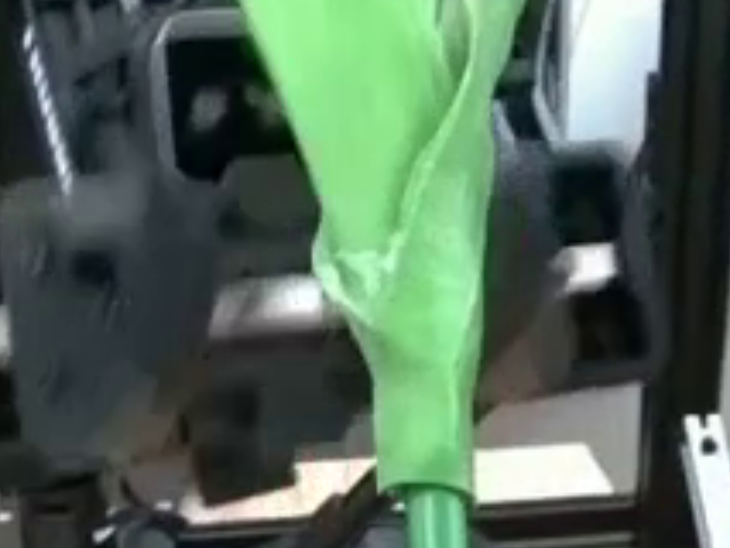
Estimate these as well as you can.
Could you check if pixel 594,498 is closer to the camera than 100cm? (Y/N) Y
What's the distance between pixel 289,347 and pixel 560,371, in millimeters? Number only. 63
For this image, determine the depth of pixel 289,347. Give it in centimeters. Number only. 26.1
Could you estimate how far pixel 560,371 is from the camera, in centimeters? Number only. 25.2
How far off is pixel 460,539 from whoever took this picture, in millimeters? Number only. 91
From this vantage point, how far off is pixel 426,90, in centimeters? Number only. 10.7
